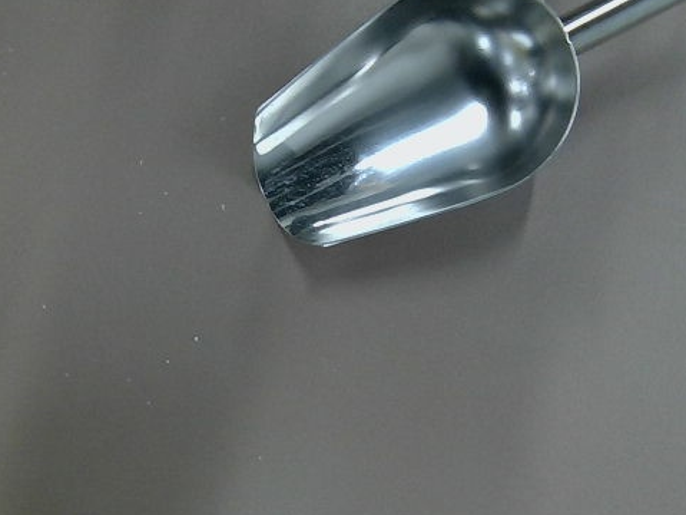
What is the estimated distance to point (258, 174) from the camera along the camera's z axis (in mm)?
307

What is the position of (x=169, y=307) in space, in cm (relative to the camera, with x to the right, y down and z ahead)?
(-7.9, 2.3, 30.5)

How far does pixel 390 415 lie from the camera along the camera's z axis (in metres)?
0.30

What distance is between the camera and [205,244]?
0.31m

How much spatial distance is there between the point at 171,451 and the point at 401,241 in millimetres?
142

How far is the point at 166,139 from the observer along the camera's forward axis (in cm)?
31.5

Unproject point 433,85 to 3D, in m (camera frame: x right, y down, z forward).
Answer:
(0.040, -0.077, 0.297)

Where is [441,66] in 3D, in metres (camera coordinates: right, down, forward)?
(0.044, -0.085, 0.297)

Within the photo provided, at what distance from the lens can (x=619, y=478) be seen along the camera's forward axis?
0.30 meters

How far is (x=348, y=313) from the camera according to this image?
1.010 ft

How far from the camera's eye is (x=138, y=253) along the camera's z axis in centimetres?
30.7

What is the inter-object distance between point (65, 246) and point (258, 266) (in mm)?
89

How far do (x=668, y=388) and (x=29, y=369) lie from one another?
295 mm

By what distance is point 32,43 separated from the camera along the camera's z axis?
319 millimetres

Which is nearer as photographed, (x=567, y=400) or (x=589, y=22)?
(x=589, y=22)

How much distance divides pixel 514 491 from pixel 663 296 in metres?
0.12

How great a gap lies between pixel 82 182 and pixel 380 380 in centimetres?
16.6

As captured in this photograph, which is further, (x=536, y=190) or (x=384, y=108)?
(x=536, y=190)

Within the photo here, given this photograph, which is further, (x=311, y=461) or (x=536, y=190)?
(x=536, y=190)

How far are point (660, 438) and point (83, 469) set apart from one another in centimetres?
26.5

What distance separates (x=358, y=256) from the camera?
31.1 cm
